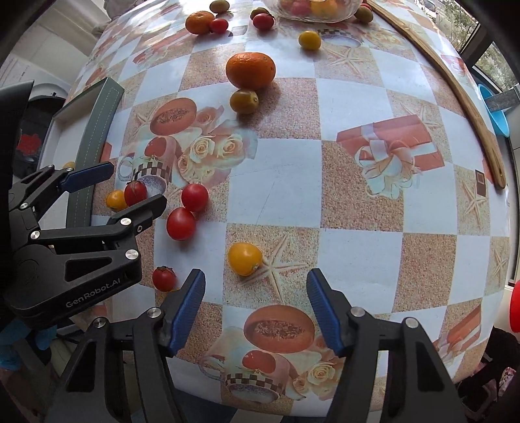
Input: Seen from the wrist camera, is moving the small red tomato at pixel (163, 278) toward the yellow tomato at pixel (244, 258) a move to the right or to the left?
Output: right
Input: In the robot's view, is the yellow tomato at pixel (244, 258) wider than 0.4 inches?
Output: yes
